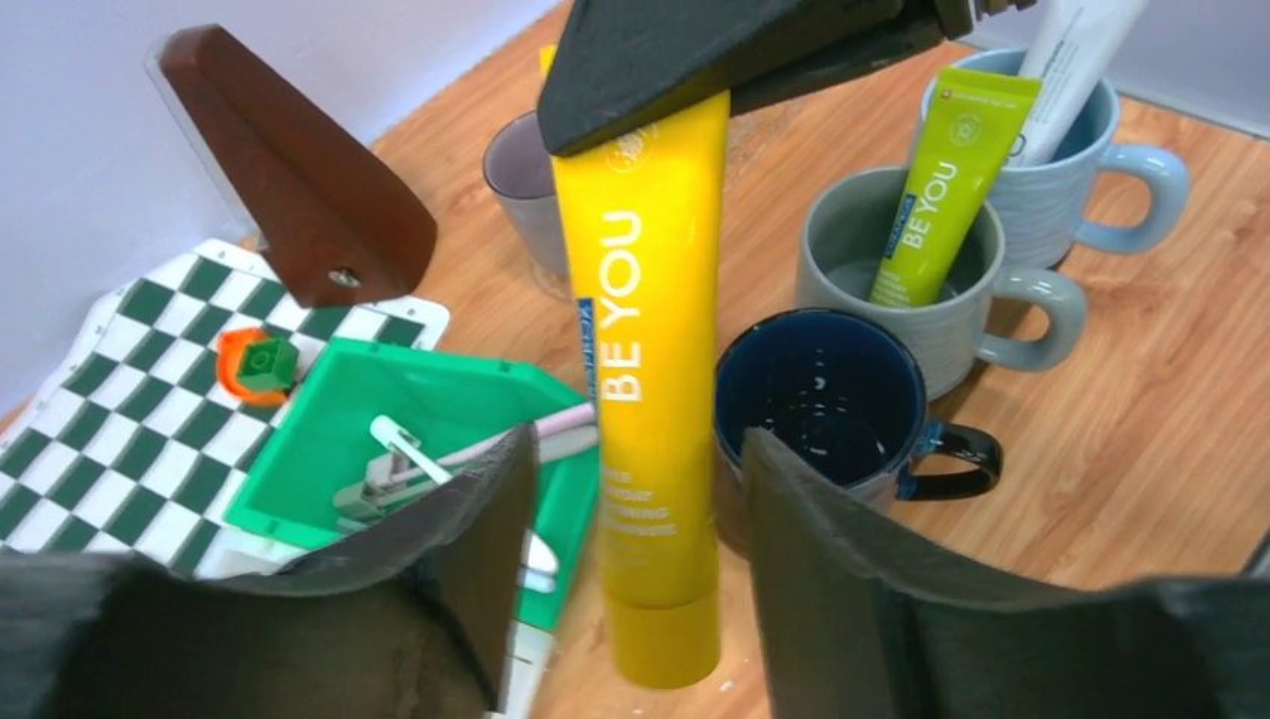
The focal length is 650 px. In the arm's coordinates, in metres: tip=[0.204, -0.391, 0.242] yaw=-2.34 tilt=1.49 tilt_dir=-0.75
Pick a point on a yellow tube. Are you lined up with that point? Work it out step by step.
Yellow tube: pixel (641, 186)
Going straight down, the gripper lands at: (640, 441)
Error right in the image ~ 0.012 m
Error up in the image ~ 0.028 m
Image right, in the arm's axes = (cos(yaw), sin(yaw)) = (cos(-2.34), sin(-2.34)) = (-0.696, -0.718)
Image up, in the arm's axes = (-sin(yaw), cos(yaw)) = (0.718, -0.696)
Move = error right * image right + error up * image up = 0.012 * (-0.696, -0.718) + 0.028 * (0.718, -0.696) = (0.012, -0.028) m
New position = tip + move = (0.204, -0.391) + (0.012, -0.028) = (0.216, -0.419) m
Length of the move = sqrt(0.012**2 + (-0.028)**2) = 0.030 m
Lined up (within 0.02 m)? 0.030 >= 0.02, so no
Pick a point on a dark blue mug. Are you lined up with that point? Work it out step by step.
Dark blue mug: pixel (818, 375)
Going straight down, the gripper lands at: (640, 441)
Error right in the image ~ 0.055 m
Error up in the image ~ 0.104 m
Image right, in the arm's axes = (cos(yaw), sin(yaw)) = (cos(-2.34), sin(-2.34)) = (-0.696, -0.718)
Image up, in the arm's axes = (-sin(yaw), cos(yaw)) = (0.718, -0.696)
Move = error right * image right + error up * image up = 0.055 * (-0.696, -0.718) + 0.104 * (0.718, -0.696) = (0.036, -0.112) m
New position = tip + move = (0.204, -0.391) + (0.036, -0.112) = (0.240, -0.503) m
Length of the move = sqrt(0.036**2 + (-0.112)**2) = 0.118 m
Lined up (within 0.02 m)? 0.118 >= 0.02, so no
